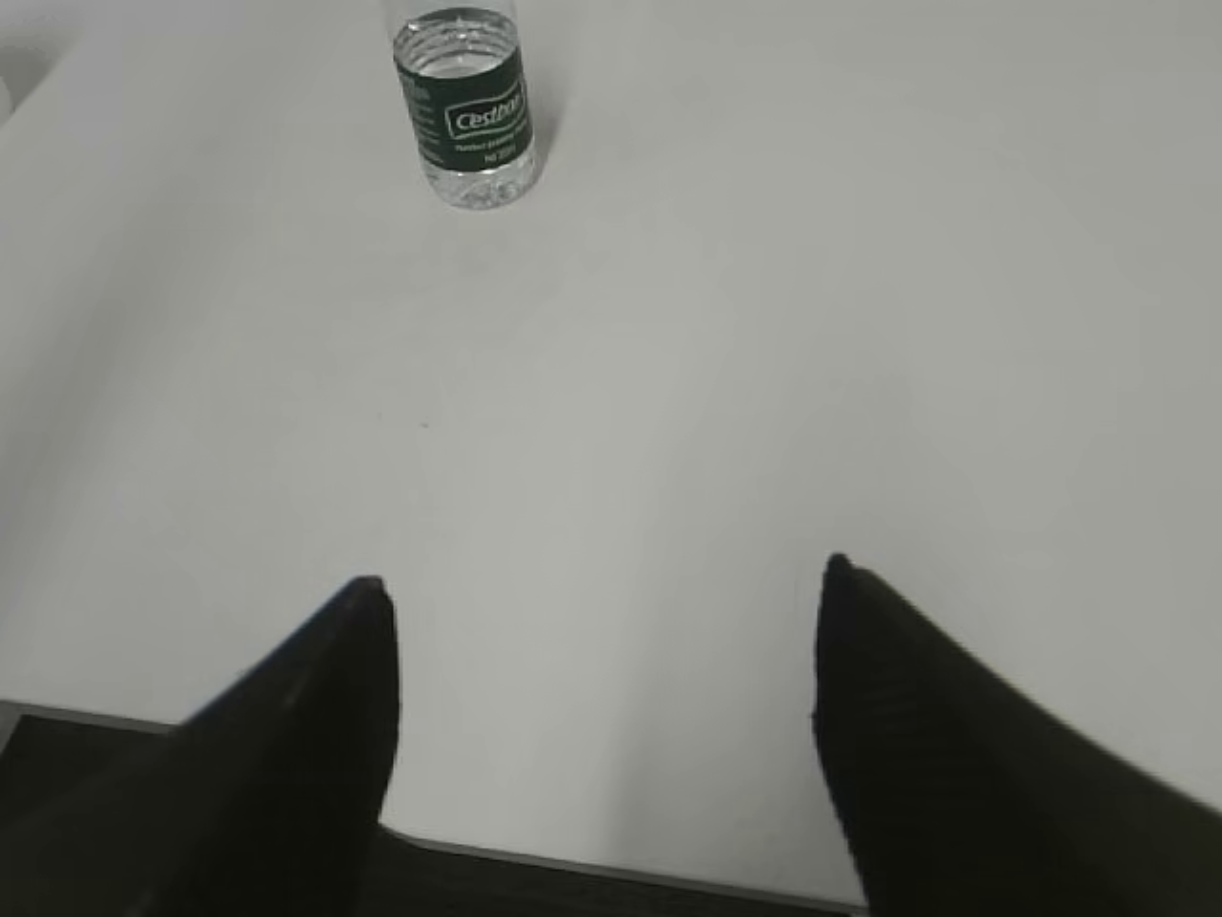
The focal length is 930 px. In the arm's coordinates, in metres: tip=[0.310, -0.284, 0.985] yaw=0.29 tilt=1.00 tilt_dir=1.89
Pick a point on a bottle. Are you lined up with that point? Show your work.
Bottle: at (455, 52)
Where the gripper would land if it went straight down: (630, 863)
Gap right in the image ≈ -0.066 m
Gap up in the image ≈ 0.320 m
Image right, in the arm's axes = (cos(yaw), sin(yaw)) = (cos(0.29), sin(0.29)) = (0.958, 0.286)
Image up, in the arm's axes = (-sin(yaw), cos(yaw)) = (-0.286, 0.958)
Move = gap right × image right + gap up × image up = -0.066 × (0.958, 0.286) + 0.320 × (-0.286, 0.958) = (-0.155, 0.288) m
Target = tip + move = (0.310, -0.284) + (-0.155, 0.288) = (0.155, 0.004) m
Length of the move = √((-0.155)² + 0.288²) = 0.327 m
Lined up (within 0.02 m)? 0.327 ≥ 0.02, so no
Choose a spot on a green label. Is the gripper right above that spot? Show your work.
Green label: at (468, 119)
Where the gripper would land if it went straight down: (630, 863)
Gap right in the image ≈ -0.065 m
Gap up in the image ≈ 0.315 m
Image right, in the arm's axes = (cos(yaw), sin(yaw)) = (cos(0.29), sin(0.29)) = (0.958, 0.286)
Image up, in the arm's axes = (-sin(yaw), cos(yaw)) = (-0.286, 0.958)
Move = gap right × image right + gap up × image up = -0.065 × (0.958, 0.286) + 0.315 × (-0.286, 0.958) = (-0.152, 0.283) m
Target = tip + move = (0.310, -0.284) + (-0.152, 0.283) = (0.158, -0.001) m
Length of the move = √((-0.152)² + 0.283²) = 0.321 m
Lined up (within 0.02 m)? 0.321 ≥ 0.02, so no
